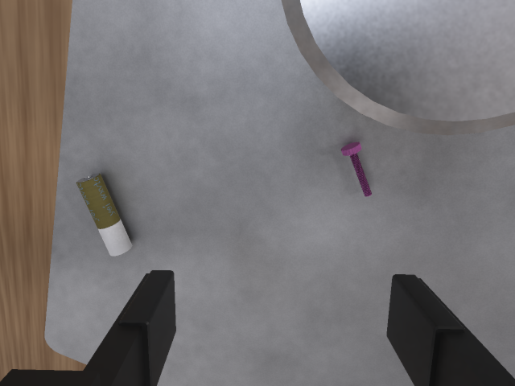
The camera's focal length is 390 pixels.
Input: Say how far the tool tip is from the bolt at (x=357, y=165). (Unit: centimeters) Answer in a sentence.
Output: From the fingertips, the distance to the bolt at (x=357, y=165) comes to 8.7 cm.
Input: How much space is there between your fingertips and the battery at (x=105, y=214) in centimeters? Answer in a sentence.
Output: The battery at (x=105, y=214) is located 13.4 cm from the end effector's fingertips.
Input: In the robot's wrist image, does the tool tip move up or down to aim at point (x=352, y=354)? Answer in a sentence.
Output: To be aimed dead at point (x=352, y=354), I should move in my camera view down.
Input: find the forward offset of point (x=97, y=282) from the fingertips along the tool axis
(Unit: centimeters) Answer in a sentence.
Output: In the gripper's forward direction, the gap from the tips to point (x=97, y=282) measures 12.0 cm.
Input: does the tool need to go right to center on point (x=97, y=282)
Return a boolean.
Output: false
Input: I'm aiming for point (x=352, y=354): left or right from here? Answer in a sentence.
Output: To line up with point (x=352, y=354), the gripper must shift right.
